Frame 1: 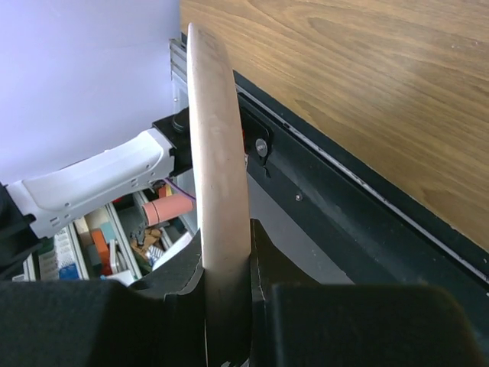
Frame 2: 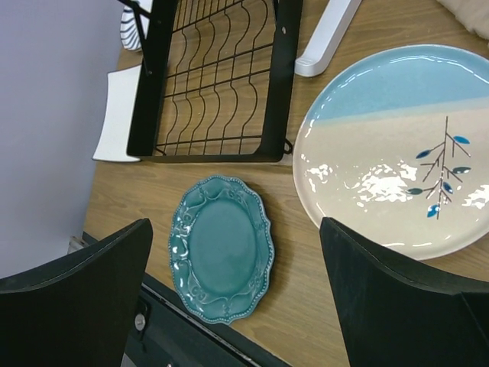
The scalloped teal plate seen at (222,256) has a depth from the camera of 0.429 m.
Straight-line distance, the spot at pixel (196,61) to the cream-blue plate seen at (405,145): 0.361 m.
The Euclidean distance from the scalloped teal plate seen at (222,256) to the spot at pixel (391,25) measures 0.353 m.
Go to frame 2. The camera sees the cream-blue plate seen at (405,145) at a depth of 0.286 m.
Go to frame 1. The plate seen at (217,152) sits 0.089 m from the camera.
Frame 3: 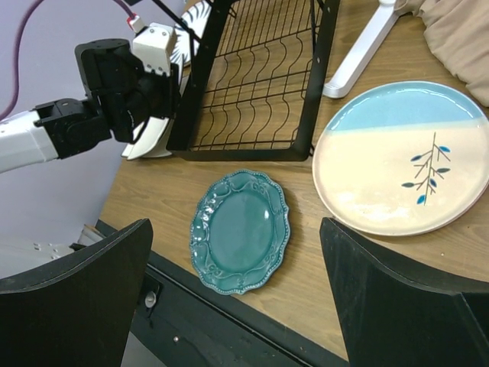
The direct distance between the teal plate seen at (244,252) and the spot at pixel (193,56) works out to 0.417 m.
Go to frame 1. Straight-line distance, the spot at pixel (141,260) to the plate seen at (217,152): 2.529 m.
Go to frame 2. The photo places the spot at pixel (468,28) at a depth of 0.264 m.
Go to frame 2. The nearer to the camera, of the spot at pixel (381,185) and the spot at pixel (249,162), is the spot at pixel (381,185).
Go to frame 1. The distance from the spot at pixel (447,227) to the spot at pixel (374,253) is 0.096 m.
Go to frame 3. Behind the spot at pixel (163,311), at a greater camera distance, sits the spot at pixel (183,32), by 0.261 m.
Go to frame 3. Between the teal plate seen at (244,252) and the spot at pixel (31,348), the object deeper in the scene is the teal plate seen at (244,252).
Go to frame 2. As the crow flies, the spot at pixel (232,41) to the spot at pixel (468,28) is 0.299 m.
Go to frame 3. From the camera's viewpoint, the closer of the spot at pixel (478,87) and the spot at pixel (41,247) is the spot at pixel (478,87).
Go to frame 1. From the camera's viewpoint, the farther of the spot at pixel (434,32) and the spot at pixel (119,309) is the spot at pixel (434,32).
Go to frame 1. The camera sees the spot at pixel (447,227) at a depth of 0.274 m.
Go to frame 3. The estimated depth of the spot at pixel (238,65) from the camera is 0.621 m.
